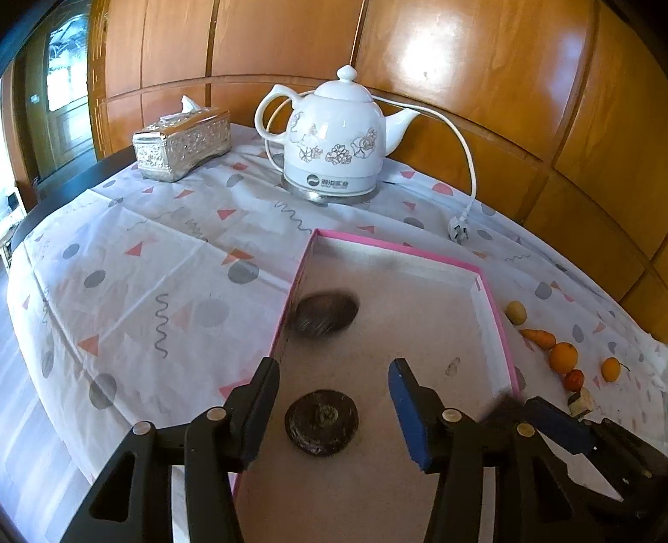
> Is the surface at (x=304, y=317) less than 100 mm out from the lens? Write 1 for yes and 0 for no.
0
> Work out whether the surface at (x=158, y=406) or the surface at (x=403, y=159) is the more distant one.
the surface at (x=403, y=159)
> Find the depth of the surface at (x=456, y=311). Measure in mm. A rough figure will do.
243 mm
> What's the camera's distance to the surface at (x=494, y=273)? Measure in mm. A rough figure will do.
295 mm
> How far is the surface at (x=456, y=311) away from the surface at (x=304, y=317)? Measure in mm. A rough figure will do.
155 mm
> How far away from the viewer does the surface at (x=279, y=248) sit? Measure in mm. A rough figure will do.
271 mm
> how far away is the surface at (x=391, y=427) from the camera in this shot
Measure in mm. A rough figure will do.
153 mm
